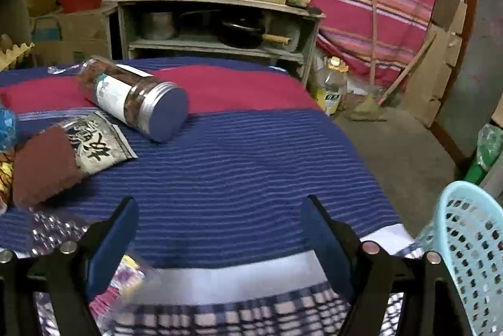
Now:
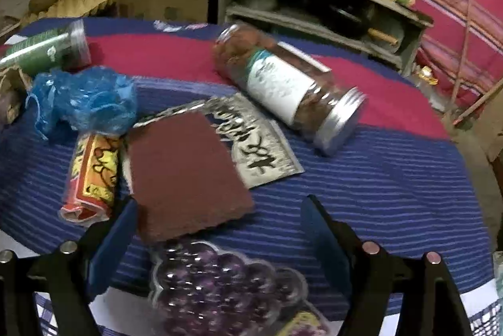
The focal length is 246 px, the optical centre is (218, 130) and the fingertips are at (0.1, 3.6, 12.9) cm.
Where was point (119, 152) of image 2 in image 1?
[13, 163]
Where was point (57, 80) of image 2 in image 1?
out of view
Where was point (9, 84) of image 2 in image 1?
out of view
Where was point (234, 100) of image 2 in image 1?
[91, 116]
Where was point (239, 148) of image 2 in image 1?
[83, 145]
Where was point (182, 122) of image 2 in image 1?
[47, 135]
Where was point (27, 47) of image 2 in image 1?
out of view
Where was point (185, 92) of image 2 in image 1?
[61, 117]
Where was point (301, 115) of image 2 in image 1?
[129, 114]
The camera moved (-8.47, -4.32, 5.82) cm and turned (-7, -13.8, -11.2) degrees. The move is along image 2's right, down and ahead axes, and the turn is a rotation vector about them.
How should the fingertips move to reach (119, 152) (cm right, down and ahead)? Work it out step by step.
In image 1: (13, 163)
Lens distortion: significant, but it mostly cancels in the depth
Without the rotation = (13, 163) rotated by (7, 13.8, 11.2) degrees = (98, 101)
Disparity in y = 101 − 152 = -51 px
Pixels from centre = 101 − 130 = -29 px
Depth = (focal length × move down − pixels from centre × move ahead) ÷ disparity = (246 × (-4.32) − (-29) × 5.82) ÷ (-51) = (-1062.72 − (-168.78)) ÷ (-51) = -893.94 ÷ (-51) = 17.5 cm
Right of the camera ≈ -7.5 cm
Down from the camera ≈ 1.7 cm
From the fingertips = (right, down, depth) − fingertips = (-7.5, 1.7, 17.5) − (0.1, 3.6, 12.9) = (-7.6, -1.9, 4.6) cm
Would the fingertips close on that exact spot? no
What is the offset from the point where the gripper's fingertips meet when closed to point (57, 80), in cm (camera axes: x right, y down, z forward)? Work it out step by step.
In image 1: out of view, so can't triangulate
Depth by eye ≈ 15.3 cm
Right of the camera ≈ -12.1 cm
Down from the camera ≈ -3.8 cm
From the fingertips = (right, down, depth) − fingertips = (-12.1, -3.8, 15.3) − (0.1, 3.6, 12.9) = (-12.2, -7.4, 2.4) cm
Would the fingertips close on that exact spot? no
